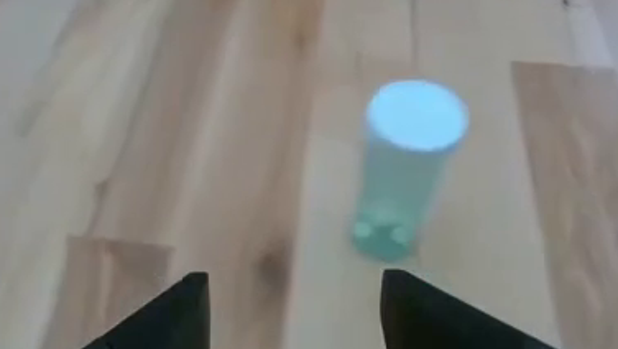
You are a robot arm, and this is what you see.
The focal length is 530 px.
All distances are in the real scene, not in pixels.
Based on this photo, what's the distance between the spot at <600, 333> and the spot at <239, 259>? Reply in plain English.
Around 0.123 metres.
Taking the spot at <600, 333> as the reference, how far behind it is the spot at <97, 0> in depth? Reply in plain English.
Roughly 0.101 metres.
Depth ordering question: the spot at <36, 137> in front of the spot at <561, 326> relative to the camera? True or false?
false
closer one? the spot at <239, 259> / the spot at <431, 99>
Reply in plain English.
The spot at <431, 99> sits closer.
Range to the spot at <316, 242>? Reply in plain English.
Estimated at 0.198 metres.
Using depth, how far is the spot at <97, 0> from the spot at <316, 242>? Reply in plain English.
Best guess: 0.189 metres.
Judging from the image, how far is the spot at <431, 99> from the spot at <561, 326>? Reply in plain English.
That's roughly 0.089 metres.
